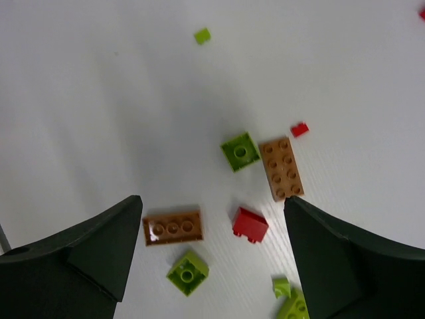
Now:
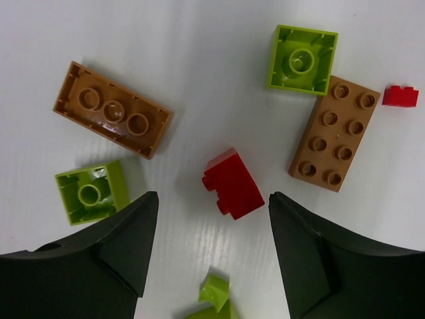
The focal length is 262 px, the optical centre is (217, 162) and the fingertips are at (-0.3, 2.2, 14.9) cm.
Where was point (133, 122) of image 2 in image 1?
[184, 227]
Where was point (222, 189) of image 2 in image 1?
[245, 231]
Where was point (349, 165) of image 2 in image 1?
[299, 177]
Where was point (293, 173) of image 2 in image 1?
[276, 199]
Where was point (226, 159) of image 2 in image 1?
[238, 214]
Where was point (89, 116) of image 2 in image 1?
[163, 237]
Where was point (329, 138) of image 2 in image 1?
[279, 172]
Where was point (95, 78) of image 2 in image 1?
[156, 219]
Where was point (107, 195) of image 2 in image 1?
[195, 270]
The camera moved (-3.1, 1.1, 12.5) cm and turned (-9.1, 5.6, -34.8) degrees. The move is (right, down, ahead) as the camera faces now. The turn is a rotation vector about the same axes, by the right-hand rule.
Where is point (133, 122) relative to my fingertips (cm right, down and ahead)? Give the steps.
In image 1: (184, 227)
Lens distortion: small
Corrected for the turn = (184, 227) rotated by (9.1, -5.6, 34.8) degrees = (141, 150)
Disparity in y = 150 - 122 = 28 px
Pixels from centre = 150 - 162 = -12 px
Depth = (focal length * move down - pixels from centre * move ahead) / disparity = (262 * 1.1 - (-12) * 12.5) / 28 = (288.2 - (-150)) / 28 = 438.2 / 28 = 15.7 cm
Right of the camera = (x - centre x) * depth / focal length = (133 - 217) * 15.7 / 262 = -5.0 cm
Down from the camera = (y - centre y) * depth / focal length = (122 - 162) * 15.7 / 262 = -2.4 cm
From the fingertips = (right, down, depth) - fingertips = (-5.0, -2.4, 15.7) - (-0.3, 2.2, 14.9) = (-4.7, -4.6, 0.8) cm
Between the fingers? no
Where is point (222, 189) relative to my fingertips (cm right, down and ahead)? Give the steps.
In image 1: (245, 231)
Lens distortion: small
Corrected for the turn = (245, 231) rotated by (9.1, -5.6, 34.8) degrees = (189, 186)
Disparity in x = 189 - 222 = -33 px
Pixels from centre = 189 - 217 = -28 px
Depth = (focal length * move right - pixels from centre * move ahead) / disparity = (262 * (-3.1) - (-28) * 12.5) / (-33) = (-812.2 - (-350)) / (-33) = -462.2 / (-33) = 14.0 cm
Right of the camera = (x - centre x) * depth / focal length = (222 - 217) * 14.0 / 262 = 0.3 cm
Down from the camera = (y - centre y) * depth / focal length = (189 - 162) * 14.0 / 262 = 1.4 cm
From the fingertips = (right, down, depth) - fingertips = (0.3, 1.4, 14.0) - (-0.3, 2.2, 14.9) = (0.6, -0.8, -0.9) cm
Between the fingers? maybe
